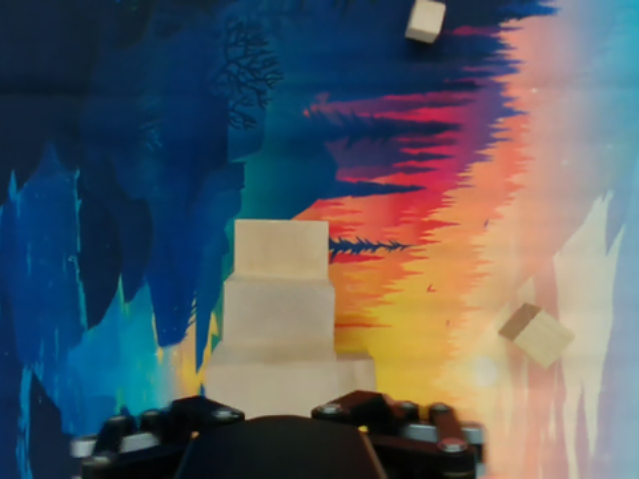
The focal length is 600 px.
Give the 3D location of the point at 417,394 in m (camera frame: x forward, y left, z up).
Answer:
(0.446, -0.072, -0.114)

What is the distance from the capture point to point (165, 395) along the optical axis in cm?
43.7

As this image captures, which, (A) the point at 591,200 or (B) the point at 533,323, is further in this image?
(A) the point at 591,200

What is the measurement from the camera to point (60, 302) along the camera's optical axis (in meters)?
0.430

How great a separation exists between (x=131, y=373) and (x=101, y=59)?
22.8cm

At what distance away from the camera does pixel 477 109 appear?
438 millimetres

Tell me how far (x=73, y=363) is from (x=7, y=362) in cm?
4.9

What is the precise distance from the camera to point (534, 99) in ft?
1.442

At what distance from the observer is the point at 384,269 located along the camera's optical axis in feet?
1.445

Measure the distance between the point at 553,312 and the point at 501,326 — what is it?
38 mm

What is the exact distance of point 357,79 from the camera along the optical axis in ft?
1.420

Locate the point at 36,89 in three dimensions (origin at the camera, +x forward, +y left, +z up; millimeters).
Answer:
(423, 203, 107)

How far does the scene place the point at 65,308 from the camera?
0.431 meters

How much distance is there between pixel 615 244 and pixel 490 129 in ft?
0.401

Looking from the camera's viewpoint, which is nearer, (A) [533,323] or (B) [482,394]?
(A) [533,323]

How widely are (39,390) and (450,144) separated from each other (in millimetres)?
350

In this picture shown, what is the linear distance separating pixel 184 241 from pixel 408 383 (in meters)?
0.194

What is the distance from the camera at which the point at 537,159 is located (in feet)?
1.449

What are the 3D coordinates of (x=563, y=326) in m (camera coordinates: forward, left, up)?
(0.448, -0.176, -0.063)

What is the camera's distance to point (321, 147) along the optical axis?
0.434m
